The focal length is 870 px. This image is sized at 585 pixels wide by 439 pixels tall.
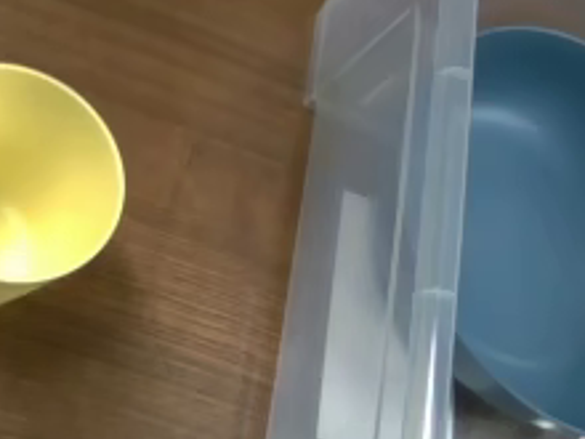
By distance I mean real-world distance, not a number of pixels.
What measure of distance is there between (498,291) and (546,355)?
0.038m

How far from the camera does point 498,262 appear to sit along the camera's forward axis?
1.453ft

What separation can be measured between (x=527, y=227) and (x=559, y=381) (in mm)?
76

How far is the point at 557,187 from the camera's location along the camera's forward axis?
0.471 m

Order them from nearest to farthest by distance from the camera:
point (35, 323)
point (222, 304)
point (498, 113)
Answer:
1. point (35, 323)
2. point (222, 304)
3. point (498, 113)

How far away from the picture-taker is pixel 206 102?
41.7 centimetres

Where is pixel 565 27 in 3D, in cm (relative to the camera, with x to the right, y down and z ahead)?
(13.4, -9.6, 48.0)

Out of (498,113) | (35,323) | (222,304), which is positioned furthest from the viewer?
(498,113)

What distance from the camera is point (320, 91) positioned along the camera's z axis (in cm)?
43.9

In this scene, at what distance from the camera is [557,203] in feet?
1.540

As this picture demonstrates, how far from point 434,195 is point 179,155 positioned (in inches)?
5.83

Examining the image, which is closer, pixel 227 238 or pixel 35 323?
pixel 35 323

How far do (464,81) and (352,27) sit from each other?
127 millimetres

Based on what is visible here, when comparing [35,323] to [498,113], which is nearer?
[35,323]

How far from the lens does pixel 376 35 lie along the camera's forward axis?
1.276 ft

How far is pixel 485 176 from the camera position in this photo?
17.85 inches

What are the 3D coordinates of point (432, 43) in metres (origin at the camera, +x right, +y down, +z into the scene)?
(0.047, -0.061, 0.323)

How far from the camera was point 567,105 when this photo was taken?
46.6 centimetres

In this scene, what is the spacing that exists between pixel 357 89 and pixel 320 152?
3.9cm

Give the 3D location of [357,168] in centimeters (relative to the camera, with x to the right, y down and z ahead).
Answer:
(2.5, -2.1, 37.5)

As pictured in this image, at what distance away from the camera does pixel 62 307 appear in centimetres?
34.7

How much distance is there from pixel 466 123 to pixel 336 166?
10.5 centimetres
